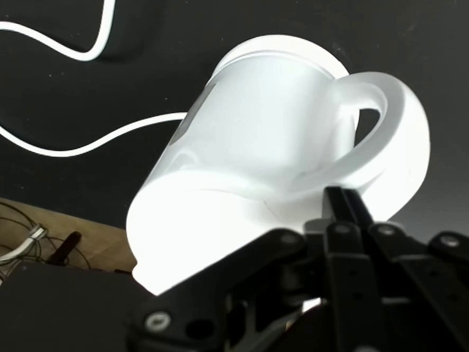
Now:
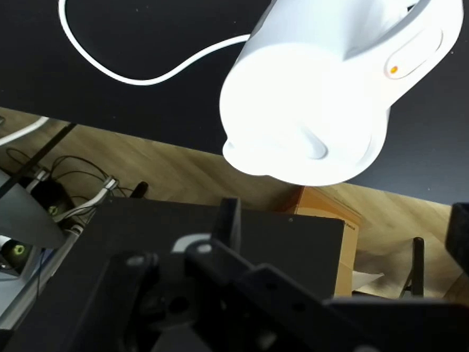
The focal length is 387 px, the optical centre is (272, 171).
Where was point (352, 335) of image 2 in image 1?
on the gripper
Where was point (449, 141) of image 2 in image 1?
hidden
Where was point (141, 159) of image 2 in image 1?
hidden
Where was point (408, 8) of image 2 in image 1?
[362, 113]
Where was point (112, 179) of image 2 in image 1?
[40, 228]
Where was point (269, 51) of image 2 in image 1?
[189, 175]
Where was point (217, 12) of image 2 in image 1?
[148, 86]
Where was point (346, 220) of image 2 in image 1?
hidden
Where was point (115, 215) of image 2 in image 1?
[29, 286]
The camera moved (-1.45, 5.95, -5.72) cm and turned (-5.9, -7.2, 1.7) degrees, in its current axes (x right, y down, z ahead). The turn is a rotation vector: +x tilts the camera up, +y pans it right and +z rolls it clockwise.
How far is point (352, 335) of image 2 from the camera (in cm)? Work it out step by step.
In image 1: it moves with the camera, so can't triangulate
Depth by eye ~ 7.4 cm
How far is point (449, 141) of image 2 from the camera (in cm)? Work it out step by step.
In image 1: hidden, so can't triangulate
Depth by eye ~ 46.4 cm
